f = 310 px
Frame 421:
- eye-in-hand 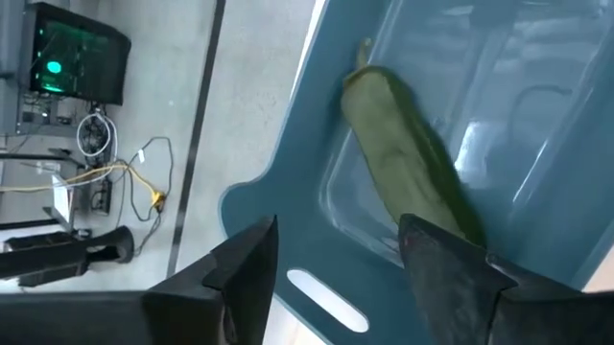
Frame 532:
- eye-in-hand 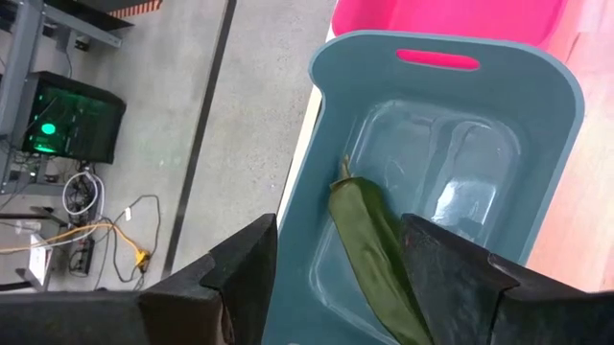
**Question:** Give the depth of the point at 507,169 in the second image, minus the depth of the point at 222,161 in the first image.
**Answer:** -4.3 feet.

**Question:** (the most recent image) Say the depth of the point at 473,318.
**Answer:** About 0.2 feet.

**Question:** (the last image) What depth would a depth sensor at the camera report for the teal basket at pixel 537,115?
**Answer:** About 0.5 feet.

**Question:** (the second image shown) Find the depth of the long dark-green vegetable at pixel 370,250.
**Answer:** About 0.7 feet.

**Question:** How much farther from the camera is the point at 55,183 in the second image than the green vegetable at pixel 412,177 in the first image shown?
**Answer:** 6.9 feet.

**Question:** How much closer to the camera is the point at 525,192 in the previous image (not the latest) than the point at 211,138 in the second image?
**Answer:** 4.7 feet.

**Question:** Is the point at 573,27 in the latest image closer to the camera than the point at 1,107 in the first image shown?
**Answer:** Yes.

